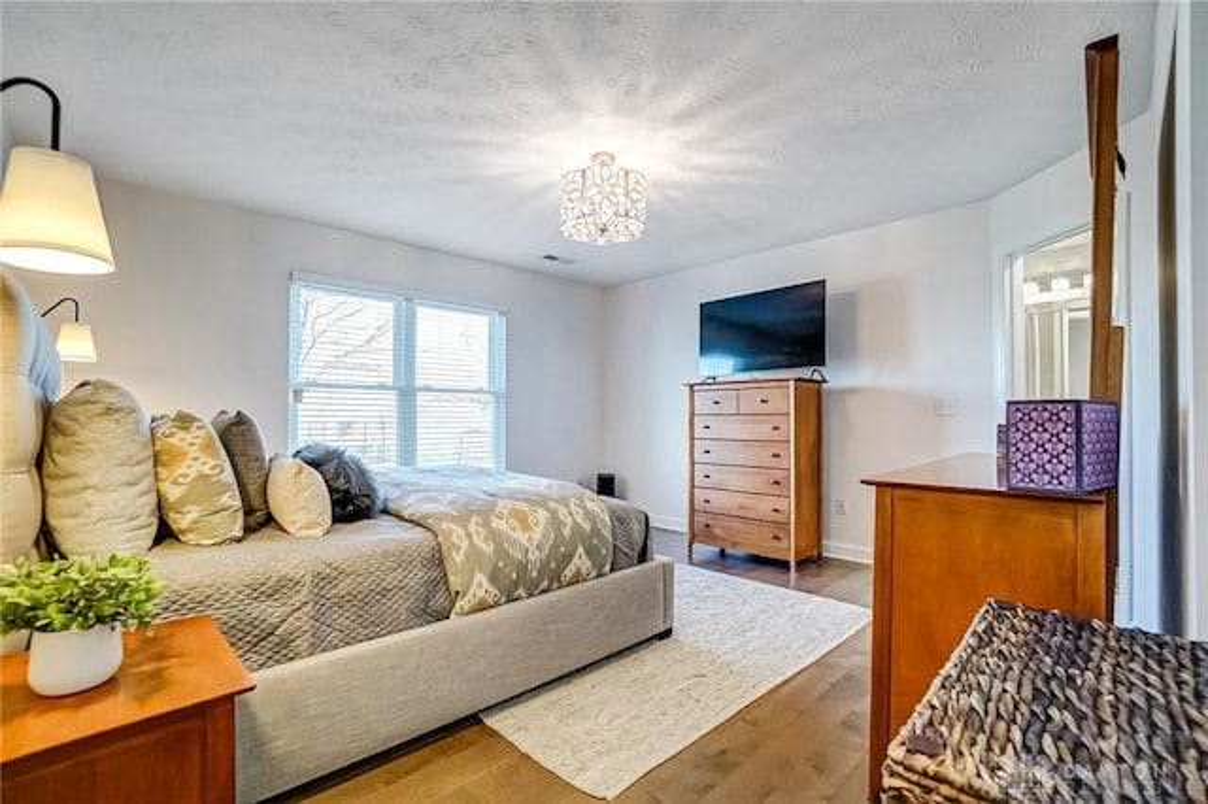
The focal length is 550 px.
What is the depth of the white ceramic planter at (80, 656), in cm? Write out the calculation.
Edge pixels: (26, 667), (123, 657)
Real span ≈ 18.0 cm
Apparent span = √((123 - 26)² + (667 - 657)²) = 98 px
Distance = focal length · real span / apparent span = 550 · 18.0 / 98 = 101.0 cm
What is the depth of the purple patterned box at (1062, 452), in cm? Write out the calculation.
Edge pixels: (1005, 447), (1119, 447)
Real span ≈ 27.1 cm
Apparent span = 1119 - 1005 = 114 px
Distance = focal length · real span / apparent span = 550 · 27.1 / 114 = 130.7 cm
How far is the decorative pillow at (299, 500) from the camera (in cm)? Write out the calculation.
Edge pixels: (299, 459), (299, 536)
Real span ≈ 27.1 cm
Apparent span = 536 - 459 = 77 px
Distance = focal length · real span / apparent span = 550 · 27.1 / 77 = 193.6 cm
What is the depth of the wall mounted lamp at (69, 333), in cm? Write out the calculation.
Edge pixels: (63, 297), (92, 363)
Real span ≈ 35.7 cm
Apparent span = √((92 - 63)² + (363 - 297)²) = 72 px
Distance = focal length · real span / apparent span = 550 · 35.7 / 72 = 272.7 cm
